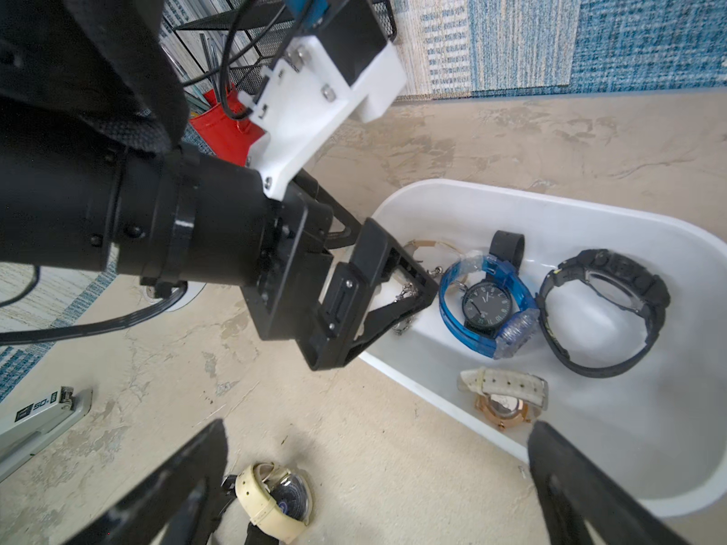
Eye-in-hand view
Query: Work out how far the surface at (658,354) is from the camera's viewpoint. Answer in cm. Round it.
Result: Approximately 20 centimeters.
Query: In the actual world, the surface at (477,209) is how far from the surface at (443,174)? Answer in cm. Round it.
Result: That's roughly 13 centimeters.
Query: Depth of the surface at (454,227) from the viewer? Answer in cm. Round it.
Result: Depth: 30 centimeters.
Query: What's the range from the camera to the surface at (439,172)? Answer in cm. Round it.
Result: The depth is 38 centimeters.
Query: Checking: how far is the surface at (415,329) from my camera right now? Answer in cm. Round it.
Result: Somewhere near 28 centimeters.
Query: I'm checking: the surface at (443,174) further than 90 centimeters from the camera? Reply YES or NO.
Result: NO
